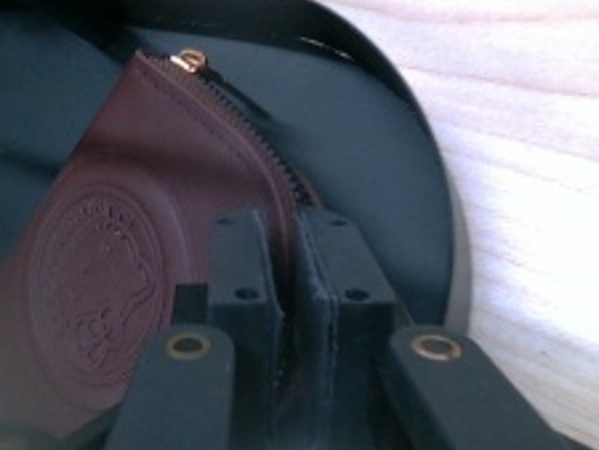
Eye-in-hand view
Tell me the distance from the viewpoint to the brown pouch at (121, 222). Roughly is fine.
15cm

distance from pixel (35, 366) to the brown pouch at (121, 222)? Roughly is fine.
5cm

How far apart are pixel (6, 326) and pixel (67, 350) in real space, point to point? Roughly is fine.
3cm

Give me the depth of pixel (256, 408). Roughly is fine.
8cm

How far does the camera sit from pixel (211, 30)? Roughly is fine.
18cm

